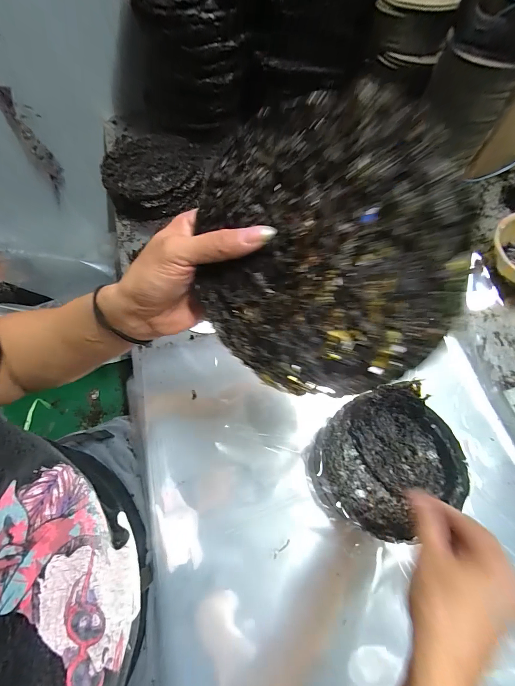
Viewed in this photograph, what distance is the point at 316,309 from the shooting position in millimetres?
217

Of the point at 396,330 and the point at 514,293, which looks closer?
the point at 396,330

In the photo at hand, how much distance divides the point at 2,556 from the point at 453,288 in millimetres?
346

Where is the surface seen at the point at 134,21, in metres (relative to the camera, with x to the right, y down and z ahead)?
(-0.243, -0.634, 0.597)

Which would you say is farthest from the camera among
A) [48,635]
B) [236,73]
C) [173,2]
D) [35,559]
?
[236,73]

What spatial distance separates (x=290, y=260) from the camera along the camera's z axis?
0.699 ft

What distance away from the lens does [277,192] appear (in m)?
0.208

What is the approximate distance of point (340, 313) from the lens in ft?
0.706

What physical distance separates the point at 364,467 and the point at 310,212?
1.169ft

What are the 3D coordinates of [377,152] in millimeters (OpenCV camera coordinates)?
(77, -123, 190)

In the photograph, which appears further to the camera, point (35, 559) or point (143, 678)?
point (143, 678)

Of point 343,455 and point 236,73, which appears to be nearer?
point 343,455

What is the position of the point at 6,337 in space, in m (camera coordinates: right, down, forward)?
(-0.259, -0.005, 0.303)

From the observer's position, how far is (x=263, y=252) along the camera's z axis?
0.716 feet

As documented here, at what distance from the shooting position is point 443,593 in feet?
0.683

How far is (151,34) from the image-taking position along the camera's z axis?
1.938ft

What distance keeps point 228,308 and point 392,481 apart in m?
0.339

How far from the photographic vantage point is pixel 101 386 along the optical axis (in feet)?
3.678

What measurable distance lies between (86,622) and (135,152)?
79.9cm

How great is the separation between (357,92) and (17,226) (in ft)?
3.572

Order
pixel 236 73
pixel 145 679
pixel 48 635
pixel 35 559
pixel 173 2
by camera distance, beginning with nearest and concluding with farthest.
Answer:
pixel 48 635 < pixel 35 559 < pixel 145 679 < pixel 173 2 < pixel 236 73

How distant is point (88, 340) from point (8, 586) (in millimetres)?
180

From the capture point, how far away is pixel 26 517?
0.211m
